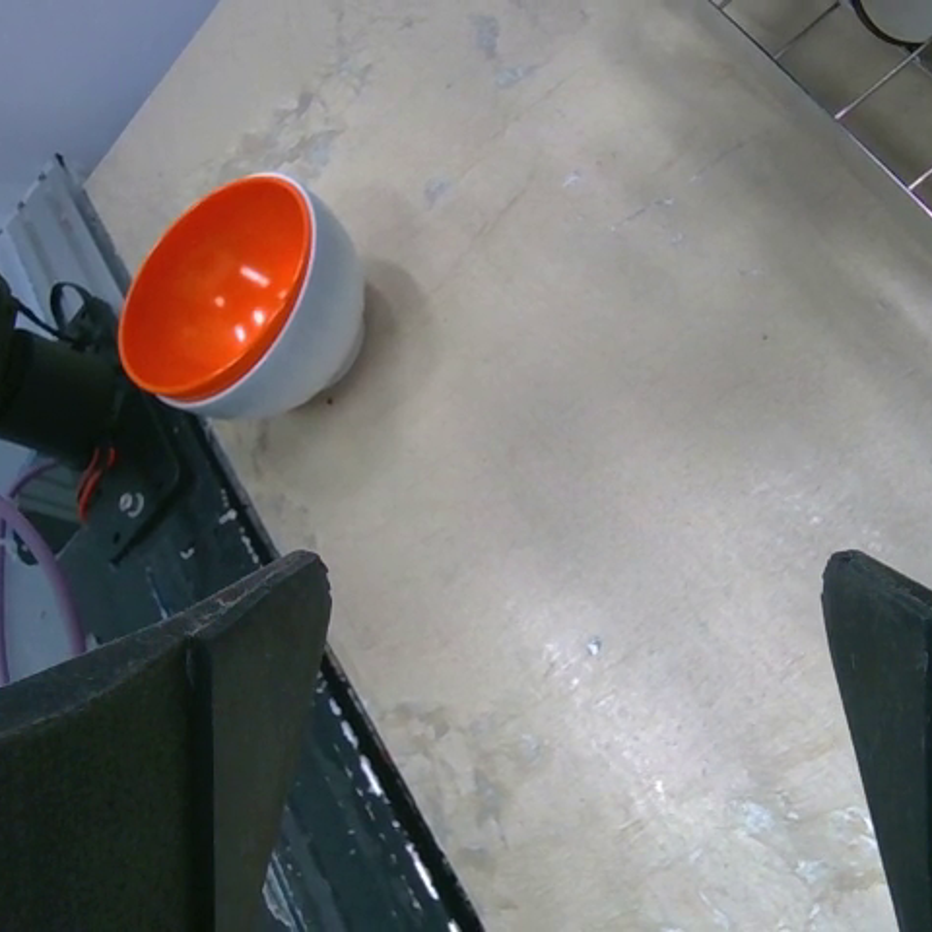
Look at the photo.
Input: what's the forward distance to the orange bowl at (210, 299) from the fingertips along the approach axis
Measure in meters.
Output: 0.249
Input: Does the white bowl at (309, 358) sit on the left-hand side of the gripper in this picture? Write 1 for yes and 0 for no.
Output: 1
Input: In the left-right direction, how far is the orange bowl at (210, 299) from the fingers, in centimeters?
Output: left: 18.4
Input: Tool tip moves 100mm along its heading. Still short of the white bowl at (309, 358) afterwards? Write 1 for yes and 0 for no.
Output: 1
